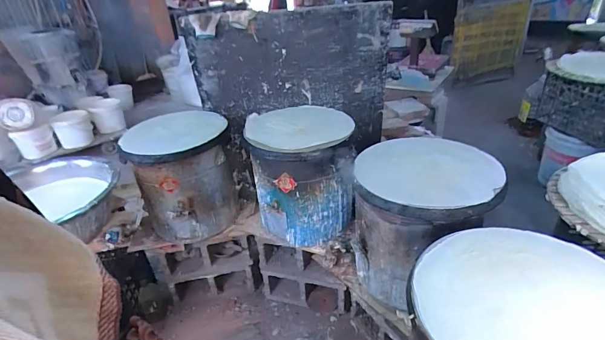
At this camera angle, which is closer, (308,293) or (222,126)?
(222,126)

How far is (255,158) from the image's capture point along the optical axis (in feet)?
4.151

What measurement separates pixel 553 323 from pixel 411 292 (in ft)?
0.687

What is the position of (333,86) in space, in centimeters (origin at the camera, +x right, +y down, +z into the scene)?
(13.1, -36.0, 153.4)

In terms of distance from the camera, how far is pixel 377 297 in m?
1.107

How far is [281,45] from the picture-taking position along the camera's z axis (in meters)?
1.402

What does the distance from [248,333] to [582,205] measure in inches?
52.90

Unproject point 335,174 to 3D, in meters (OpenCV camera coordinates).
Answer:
(0.111, 0.015, 1.203)

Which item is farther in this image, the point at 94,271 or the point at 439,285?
the point at 439,285

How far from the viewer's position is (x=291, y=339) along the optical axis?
5.068 ft

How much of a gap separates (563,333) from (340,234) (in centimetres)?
89.1

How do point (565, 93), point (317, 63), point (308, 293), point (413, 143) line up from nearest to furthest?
point (413, 143) < point (317, 63) < point (308, 293) < point (565, 93)

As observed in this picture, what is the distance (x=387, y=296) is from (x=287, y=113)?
2.461ft

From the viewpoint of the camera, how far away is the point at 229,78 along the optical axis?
1.517m

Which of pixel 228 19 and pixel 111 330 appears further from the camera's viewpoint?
pixel 228 19

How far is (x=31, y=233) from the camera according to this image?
8.38 inches

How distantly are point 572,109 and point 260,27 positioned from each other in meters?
1.910

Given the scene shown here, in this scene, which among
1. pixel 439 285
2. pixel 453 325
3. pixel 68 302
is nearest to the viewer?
pixel 68 302

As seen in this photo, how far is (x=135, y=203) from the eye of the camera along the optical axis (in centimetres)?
146.3

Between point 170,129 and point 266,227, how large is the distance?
1.701ft

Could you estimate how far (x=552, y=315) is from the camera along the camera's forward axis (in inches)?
21.56

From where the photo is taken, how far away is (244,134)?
1.237 m

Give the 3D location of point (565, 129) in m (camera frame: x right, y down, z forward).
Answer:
(1.627, -0.252, 2.206)
